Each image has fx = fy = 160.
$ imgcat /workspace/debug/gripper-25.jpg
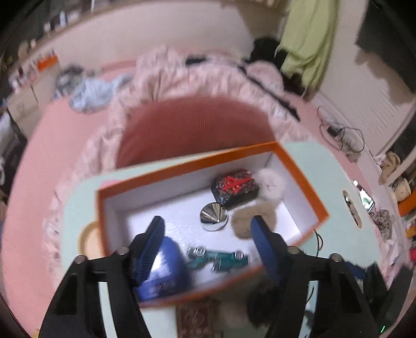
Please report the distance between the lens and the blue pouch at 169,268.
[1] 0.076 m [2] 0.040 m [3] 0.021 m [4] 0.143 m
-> 4
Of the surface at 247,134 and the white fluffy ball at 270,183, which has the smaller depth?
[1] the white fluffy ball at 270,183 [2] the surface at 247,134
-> 1
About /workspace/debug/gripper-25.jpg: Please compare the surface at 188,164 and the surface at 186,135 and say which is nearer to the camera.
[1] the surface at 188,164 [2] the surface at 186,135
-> 1
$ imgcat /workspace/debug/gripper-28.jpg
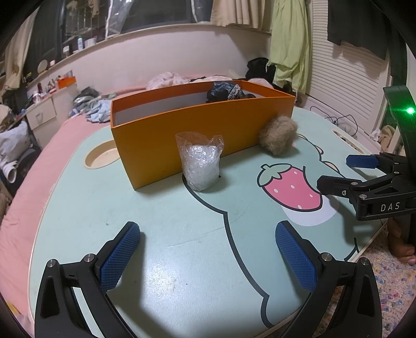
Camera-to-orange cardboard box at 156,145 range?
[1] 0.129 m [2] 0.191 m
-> 1
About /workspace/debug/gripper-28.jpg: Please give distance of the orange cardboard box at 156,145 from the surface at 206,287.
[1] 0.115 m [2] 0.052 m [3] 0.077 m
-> 1
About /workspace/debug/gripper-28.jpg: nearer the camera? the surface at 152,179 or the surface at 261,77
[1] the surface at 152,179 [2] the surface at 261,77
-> 1
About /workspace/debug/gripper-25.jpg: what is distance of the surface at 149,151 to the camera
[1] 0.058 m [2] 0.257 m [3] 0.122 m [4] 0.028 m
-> 2
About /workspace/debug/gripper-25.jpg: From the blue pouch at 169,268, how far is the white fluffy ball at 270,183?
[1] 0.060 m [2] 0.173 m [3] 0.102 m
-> 2
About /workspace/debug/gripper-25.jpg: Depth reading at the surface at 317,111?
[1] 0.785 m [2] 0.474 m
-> 1
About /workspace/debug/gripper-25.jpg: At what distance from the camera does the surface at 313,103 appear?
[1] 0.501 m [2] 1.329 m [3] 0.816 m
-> 3
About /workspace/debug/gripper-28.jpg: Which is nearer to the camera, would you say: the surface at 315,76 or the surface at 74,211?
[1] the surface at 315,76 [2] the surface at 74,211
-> 2
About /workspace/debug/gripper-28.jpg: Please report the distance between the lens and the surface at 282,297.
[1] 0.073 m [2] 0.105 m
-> 1
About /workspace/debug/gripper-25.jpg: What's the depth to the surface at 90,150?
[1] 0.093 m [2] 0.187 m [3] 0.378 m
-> 3
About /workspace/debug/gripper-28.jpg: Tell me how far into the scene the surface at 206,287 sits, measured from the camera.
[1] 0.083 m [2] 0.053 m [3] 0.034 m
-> 1
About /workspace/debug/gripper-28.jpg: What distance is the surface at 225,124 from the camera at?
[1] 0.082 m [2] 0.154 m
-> 2
